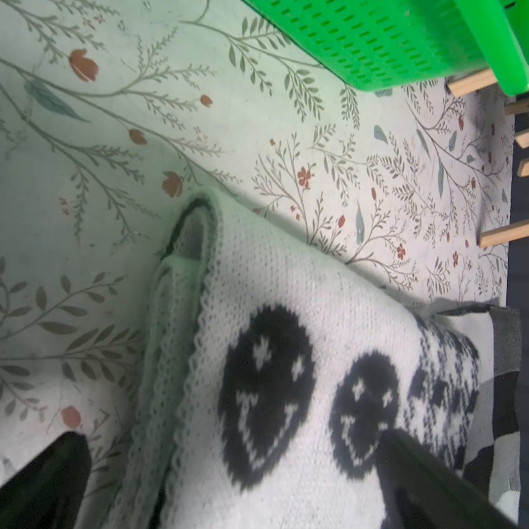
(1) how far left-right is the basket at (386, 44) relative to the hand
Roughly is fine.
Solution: right 86 mm
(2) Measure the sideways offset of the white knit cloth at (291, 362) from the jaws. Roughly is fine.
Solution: right 25 mm
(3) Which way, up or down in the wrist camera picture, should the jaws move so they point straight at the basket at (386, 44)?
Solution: up
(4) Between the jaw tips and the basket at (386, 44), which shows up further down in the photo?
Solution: the jaw tips
